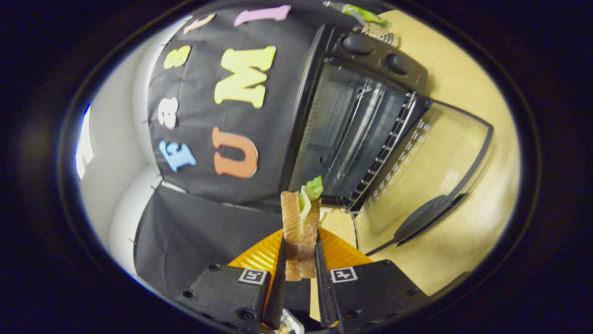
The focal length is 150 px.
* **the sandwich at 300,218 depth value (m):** 0.12
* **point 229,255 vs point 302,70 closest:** point 302,70
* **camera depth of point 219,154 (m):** 0.79
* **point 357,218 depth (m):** 0.31
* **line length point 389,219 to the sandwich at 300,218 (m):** 0.18
